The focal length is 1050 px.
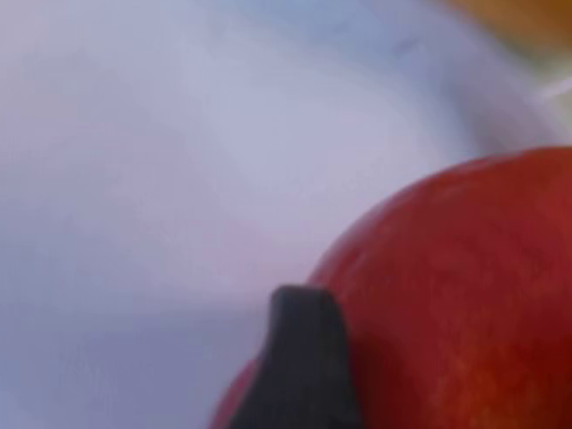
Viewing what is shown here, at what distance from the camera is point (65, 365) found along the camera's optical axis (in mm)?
252

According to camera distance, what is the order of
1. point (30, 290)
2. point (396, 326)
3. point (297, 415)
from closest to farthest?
point (297, 415) < point (396, 326) < point (30, 290)

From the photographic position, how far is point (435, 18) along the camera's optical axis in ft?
0.73

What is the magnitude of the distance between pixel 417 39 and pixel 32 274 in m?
0.10

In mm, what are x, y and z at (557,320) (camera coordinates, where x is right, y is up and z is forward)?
(26, -10, 102)

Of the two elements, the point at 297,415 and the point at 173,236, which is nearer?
the point at 297,415

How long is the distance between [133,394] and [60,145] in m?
0.06

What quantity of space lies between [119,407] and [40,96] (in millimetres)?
76

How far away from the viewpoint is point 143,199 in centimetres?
24.7

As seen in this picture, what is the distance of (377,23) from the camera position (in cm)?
23.6

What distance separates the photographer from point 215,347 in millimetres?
252

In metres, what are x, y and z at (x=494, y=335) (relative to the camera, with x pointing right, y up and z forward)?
(0.020, -0.011, 0.102)

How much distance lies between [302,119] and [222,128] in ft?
0.06

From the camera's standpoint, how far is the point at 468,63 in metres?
0.23

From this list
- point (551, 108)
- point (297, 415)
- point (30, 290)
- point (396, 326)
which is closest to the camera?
point (297, 415)

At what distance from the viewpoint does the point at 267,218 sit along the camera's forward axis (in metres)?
0.25

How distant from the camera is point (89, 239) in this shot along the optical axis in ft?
0.81

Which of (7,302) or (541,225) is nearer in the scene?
(541,225)

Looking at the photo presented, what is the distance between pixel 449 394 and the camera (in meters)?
0.10

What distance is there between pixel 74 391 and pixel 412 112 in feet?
0.34

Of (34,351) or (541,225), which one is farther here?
(34,351)

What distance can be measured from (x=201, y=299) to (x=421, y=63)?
75 mm

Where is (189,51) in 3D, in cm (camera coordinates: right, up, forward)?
(-2.2, 3.8, 24.2)
